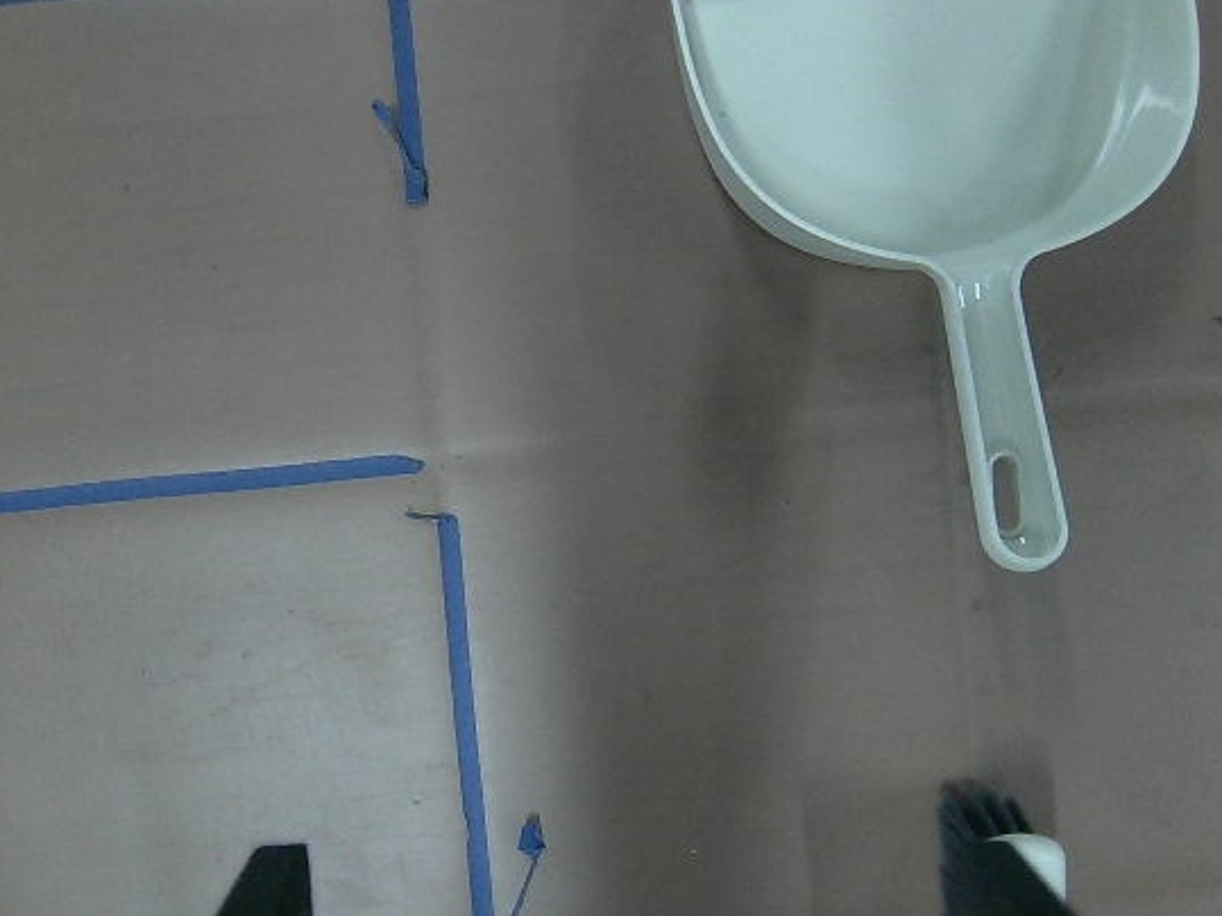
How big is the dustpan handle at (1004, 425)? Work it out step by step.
Real size ≈ 12.4 cm
Opposite edges: (979, 270), (1029, 570)
Size in pixels = √((1029 − 979)² + (570 − 270)²) = 304 px
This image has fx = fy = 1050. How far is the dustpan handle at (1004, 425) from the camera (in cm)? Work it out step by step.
Distance = focal length × real size ÷ size in pixels = 1050 × 12.4 ÷ 304 = 42.8 cm
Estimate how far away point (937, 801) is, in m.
0.497
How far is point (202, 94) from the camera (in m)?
0.498
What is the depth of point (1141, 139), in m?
0.461
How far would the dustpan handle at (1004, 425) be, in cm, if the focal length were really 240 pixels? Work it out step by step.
Distance = focal length × real size ÷ size in pixels = 240 × 12.4 ÷ 304 = 9.8 cm
